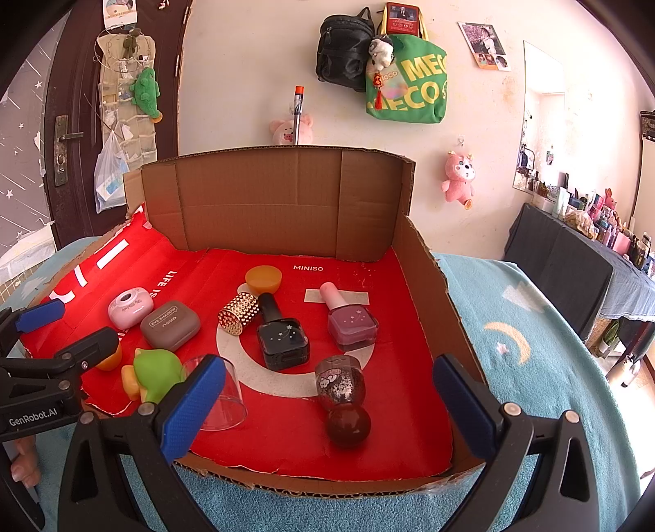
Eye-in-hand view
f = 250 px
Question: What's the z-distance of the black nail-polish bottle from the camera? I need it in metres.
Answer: 0.174

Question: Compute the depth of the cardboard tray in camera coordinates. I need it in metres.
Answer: 0.274

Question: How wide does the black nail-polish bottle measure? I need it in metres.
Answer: 0.033

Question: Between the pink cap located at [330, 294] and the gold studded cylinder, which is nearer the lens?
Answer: gold studded cylinder

